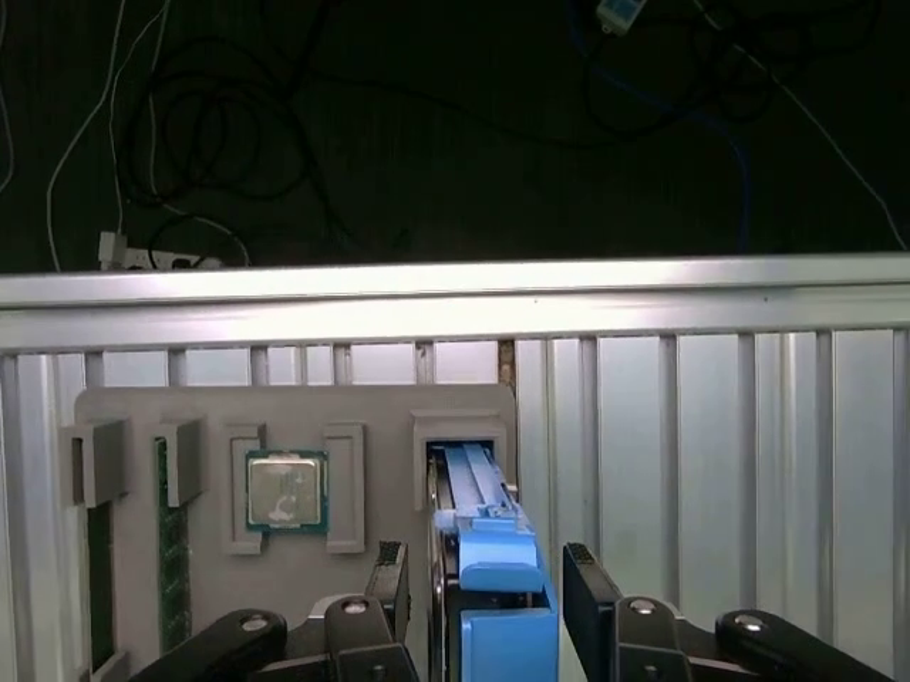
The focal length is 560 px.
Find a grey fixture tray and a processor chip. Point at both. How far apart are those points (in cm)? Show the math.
Grey fixture tray: at (201, 412), depth ≈ 26.2 cm
Processor chip: at (286, 492), depth ≈ 25.2 cm
Gap in the image plane ≈ 5.5 cm
Depth gap = 26.2 - 25.2 = 1.0 cm
Straight-line distance = sqrt(gap in the image plane^2 + depth gap^2) = sqrt(5.5^2 + 1.0^2) = 5.6 cm
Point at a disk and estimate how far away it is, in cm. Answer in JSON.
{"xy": [477, 490], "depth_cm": 17.8}
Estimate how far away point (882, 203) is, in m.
1.131
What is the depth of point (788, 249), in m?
1.126
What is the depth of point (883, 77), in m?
1.118
